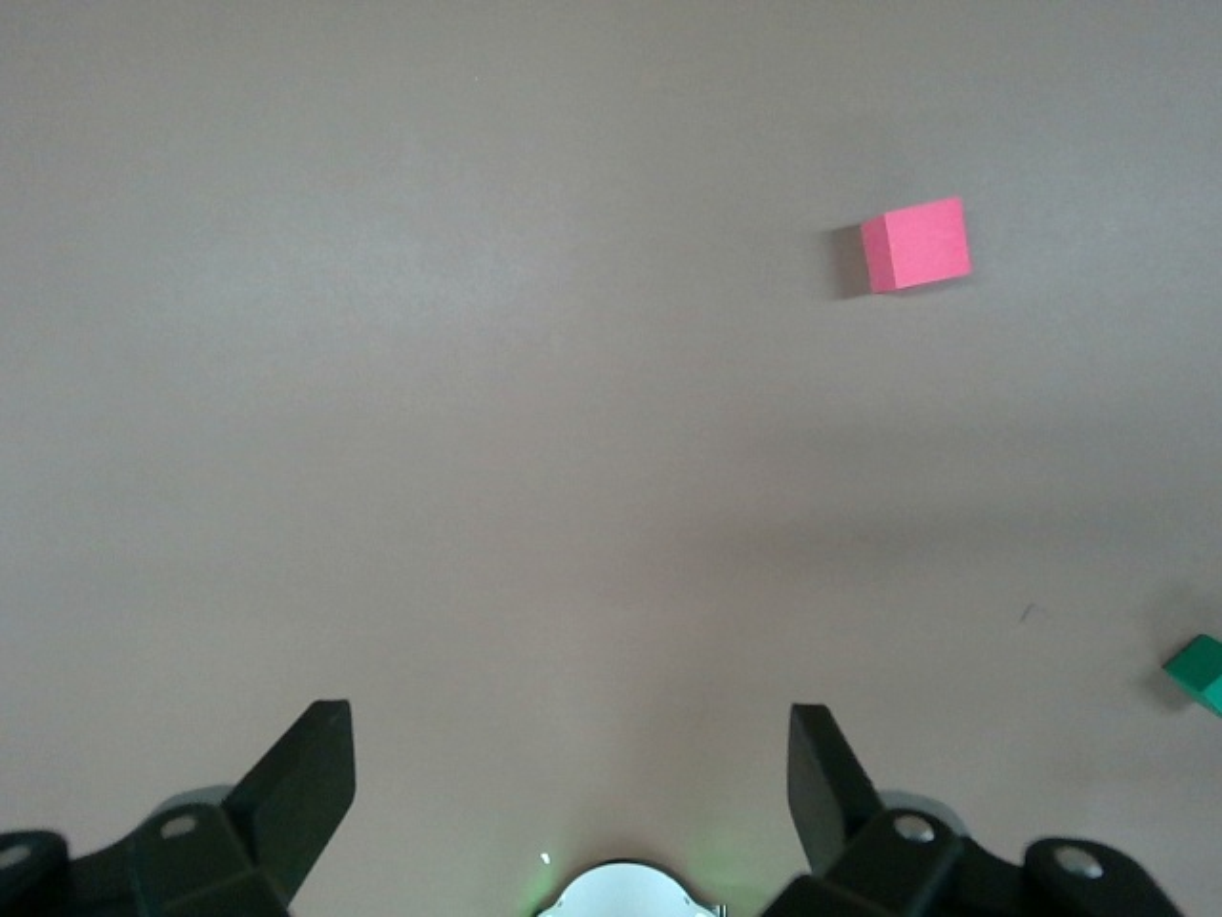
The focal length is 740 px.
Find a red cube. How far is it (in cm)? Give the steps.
Pixel: (913, 243)
Endpoints: (908, 208), (924, 283)
Size in pixels = √((924 − 908)² + (283 − 208)²) = 77 px
Actual size ≈ 5.8 cm
Distance from the camera = focal length × actual size ÷ size in pixels = 740 × 5.8 ÷ 77 = 55.7 cm
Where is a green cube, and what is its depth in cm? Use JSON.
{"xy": [1194, 667], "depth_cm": 66.7}
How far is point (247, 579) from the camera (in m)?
0.70
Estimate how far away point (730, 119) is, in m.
0.61
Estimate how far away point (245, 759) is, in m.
0.73
